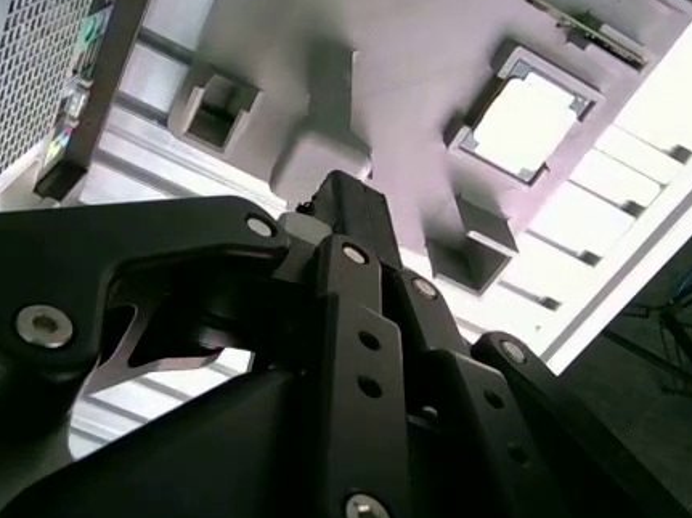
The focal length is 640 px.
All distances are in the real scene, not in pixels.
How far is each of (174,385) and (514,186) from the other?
27.9 cm

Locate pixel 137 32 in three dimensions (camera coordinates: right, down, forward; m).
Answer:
(-0.108, -0.117, 0.320)

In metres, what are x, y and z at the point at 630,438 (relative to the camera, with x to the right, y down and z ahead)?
(0.705, 0.447, 1.632)

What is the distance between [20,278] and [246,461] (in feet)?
0.120

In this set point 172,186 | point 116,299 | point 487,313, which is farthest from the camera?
point 487,313

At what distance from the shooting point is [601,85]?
34.6 cm

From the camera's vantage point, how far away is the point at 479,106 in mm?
351

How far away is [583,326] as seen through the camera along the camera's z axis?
43.9 cm

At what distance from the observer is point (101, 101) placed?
0.336 m

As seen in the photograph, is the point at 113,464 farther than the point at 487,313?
No

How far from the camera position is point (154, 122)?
0.362m

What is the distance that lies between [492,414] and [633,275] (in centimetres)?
36.0

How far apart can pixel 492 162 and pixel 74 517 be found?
32.5cm

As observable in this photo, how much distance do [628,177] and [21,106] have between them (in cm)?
32.5

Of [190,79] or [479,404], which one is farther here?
[190,79]

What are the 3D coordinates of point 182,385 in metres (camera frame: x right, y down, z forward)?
(-0.122, 0.095, 0.468)

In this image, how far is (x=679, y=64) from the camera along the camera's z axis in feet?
1.137

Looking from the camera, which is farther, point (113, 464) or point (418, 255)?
point (418, 255)

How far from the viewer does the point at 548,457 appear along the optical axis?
0.109 metres

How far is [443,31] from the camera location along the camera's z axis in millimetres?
331

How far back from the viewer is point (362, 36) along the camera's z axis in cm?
33.1

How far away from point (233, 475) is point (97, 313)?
2.7cm

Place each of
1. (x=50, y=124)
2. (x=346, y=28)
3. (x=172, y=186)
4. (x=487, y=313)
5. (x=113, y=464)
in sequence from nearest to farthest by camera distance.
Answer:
(x=113, y=464), (x=50, y=124), (x=346, y=28), (x=172, y=186), (x=487, y=313)
